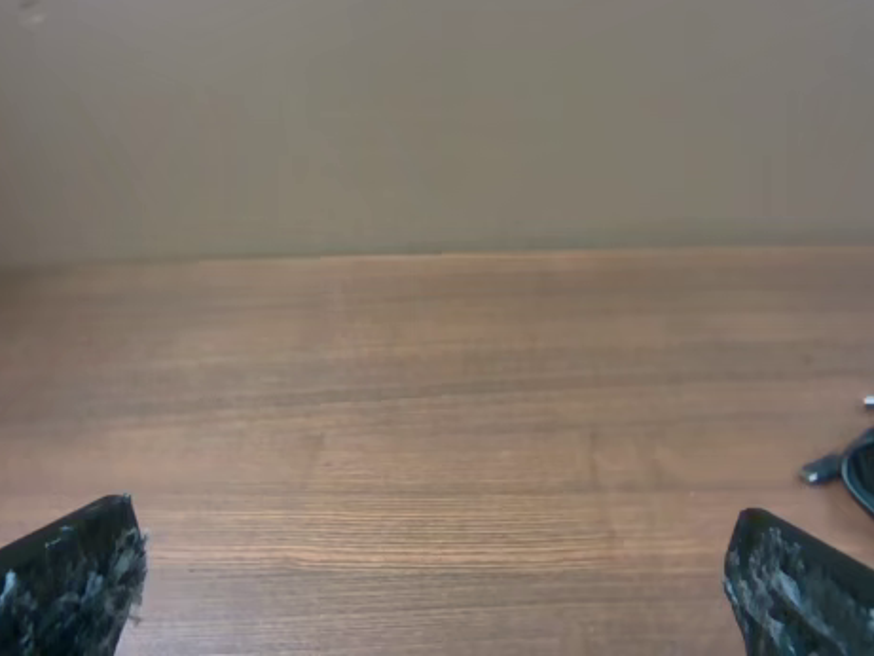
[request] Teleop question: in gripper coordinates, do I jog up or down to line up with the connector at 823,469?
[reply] down
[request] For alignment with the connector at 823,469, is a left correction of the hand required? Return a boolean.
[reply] false
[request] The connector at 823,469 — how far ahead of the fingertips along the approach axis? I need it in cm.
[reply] 19.5 cm
